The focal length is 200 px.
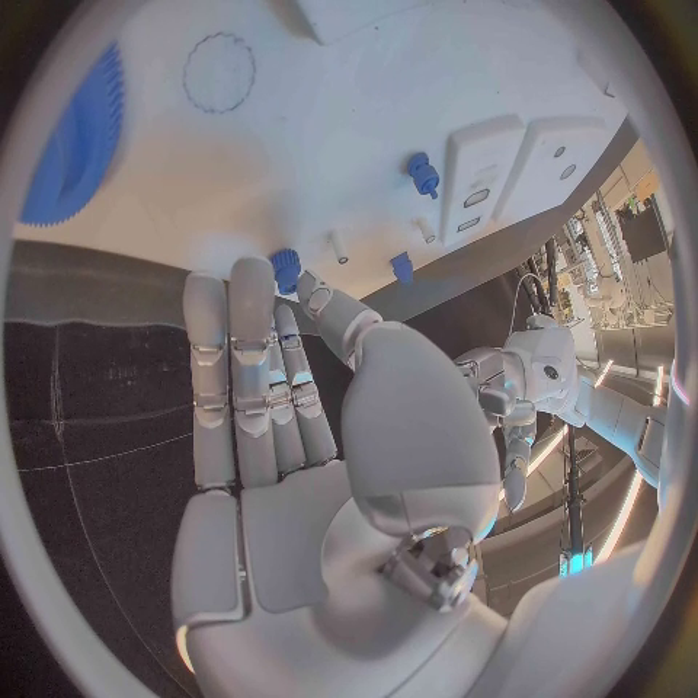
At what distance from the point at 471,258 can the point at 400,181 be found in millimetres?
249

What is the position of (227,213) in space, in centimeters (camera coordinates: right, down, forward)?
(-5.8, -5.5, 8.0)

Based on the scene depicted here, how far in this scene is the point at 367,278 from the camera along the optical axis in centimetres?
22.3

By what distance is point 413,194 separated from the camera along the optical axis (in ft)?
0.370

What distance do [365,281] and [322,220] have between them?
12.4 cm

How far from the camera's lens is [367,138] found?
0.070 m

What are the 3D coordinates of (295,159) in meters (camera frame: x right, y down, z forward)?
(-0.021, -0.068, 0.070)

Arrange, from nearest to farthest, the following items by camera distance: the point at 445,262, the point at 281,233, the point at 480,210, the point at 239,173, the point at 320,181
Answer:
the point at 239,173
the point at 320,181
the point at 281,233
the point at 480,210
the point at 445,262

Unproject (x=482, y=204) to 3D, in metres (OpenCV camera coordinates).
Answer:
(0.119, -0.099, 0.124)

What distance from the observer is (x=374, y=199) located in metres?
0.110

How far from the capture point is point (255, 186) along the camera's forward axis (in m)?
0.074

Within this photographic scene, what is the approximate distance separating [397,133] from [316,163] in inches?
1.62

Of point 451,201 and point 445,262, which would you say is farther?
point 445,262

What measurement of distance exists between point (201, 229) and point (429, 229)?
0.526 feet

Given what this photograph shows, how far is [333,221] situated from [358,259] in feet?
0.199

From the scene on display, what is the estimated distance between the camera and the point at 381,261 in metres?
0.193

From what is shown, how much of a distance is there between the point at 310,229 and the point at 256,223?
0.036m

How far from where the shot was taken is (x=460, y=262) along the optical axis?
0.273 m

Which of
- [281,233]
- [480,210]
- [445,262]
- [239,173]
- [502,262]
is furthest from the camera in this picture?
[502,262]

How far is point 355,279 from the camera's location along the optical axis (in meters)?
0.217

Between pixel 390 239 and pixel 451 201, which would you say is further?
pixel 390 239

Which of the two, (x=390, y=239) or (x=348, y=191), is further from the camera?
(x=390, y=239)

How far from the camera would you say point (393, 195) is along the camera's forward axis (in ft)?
0.361
